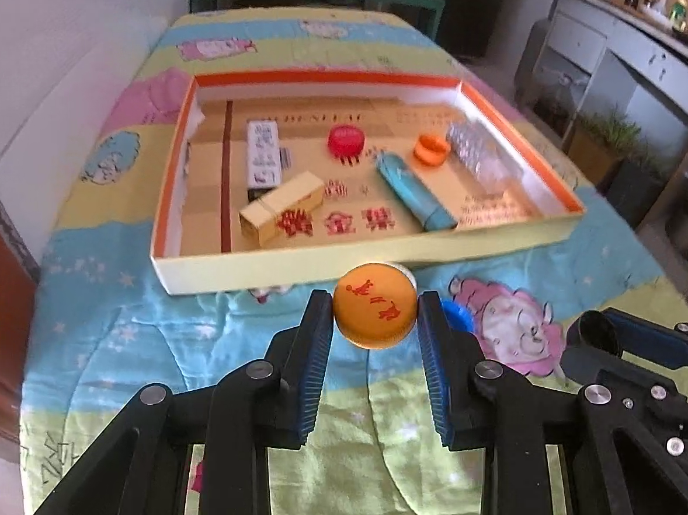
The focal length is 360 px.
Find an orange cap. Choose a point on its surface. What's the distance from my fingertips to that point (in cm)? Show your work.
Where the fingertips would meet: at (376, 302), depth ≈ 13.1 cm
Orange cap: at (374, 306), depth ≈ 11.7 cm
Ahead = object depth - fingertip depth = 11.7 - 13.1 = -1.4 cm
Right of the fingertips ≈ -0.1 cm
Down from the fingertips ≈ -0.2 cm
Straight-line distance = √(ahead² + right² + down²) = √((-1.4)² + (-0.1)² + (-0.2)²) = 1.4 cm
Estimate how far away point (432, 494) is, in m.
0.125
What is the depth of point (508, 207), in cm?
28.8
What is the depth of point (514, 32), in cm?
211.7
